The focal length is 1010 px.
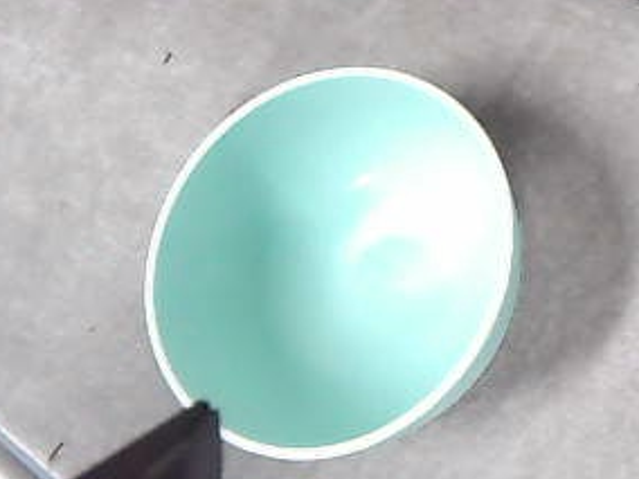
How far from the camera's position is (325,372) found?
12.86 inches

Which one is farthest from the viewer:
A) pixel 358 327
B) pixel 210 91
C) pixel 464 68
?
pixel 210 91

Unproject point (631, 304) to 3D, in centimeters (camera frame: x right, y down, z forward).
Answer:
(9.8, 2.1, 31.2)

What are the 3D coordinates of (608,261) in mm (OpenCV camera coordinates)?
(93, 8, 319)

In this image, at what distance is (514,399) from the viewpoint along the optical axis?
322 millimetres

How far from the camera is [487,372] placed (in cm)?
32.9

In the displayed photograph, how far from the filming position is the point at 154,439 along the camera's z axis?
4.54 inches

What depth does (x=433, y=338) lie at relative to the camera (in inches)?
12.90

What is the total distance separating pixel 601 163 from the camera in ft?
1.081

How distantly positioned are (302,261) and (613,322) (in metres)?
0.104

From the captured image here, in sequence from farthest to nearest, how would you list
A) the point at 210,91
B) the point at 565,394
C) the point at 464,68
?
the point at 210,91 → the point at 464,68 → the point at 565,394

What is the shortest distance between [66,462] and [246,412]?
0.432ft

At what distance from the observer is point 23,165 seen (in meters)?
0.448

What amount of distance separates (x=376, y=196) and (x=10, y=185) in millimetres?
178

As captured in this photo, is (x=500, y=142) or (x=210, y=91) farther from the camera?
(x=210, y=91)

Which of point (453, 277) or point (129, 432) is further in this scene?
point (129, 432)

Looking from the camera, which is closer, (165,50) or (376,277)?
(376,277)

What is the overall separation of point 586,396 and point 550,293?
3.6 centimetres

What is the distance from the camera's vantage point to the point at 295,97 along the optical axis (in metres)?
0.304

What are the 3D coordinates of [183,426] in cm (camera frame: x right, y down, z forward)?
(-1.5, 2.1, 11.8)

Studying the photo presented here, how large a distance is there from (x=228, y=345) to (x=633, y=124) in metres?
0.149

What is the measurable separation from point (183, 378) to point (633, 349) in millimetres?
135

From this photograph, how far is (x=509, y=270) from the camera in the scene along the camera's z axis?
0.826ft
